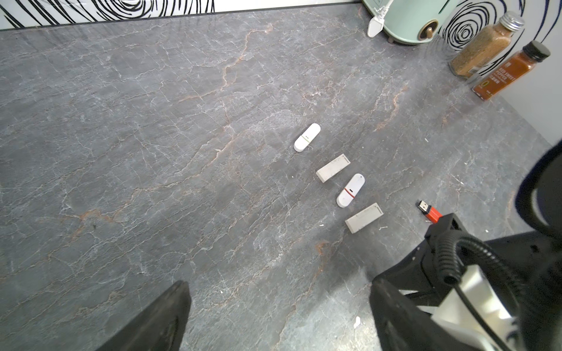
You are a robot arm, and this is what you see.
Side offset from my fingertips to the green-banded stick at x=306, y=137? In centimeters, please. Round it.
4 cm right.
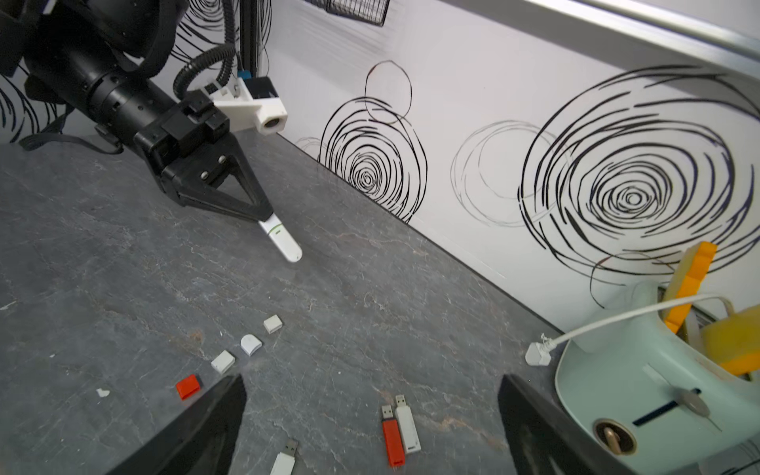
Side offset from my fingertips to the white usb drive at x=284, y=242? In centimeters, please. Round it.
9 cm left.
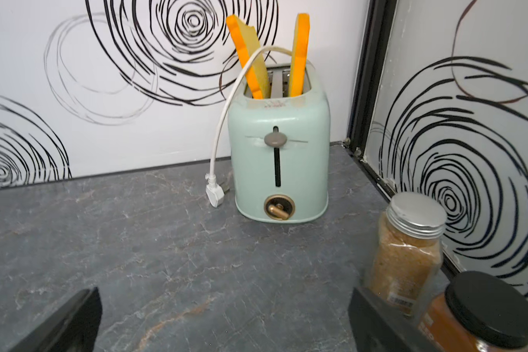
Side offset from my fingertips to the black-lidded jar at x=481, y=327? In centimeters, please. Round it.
16 cm right.
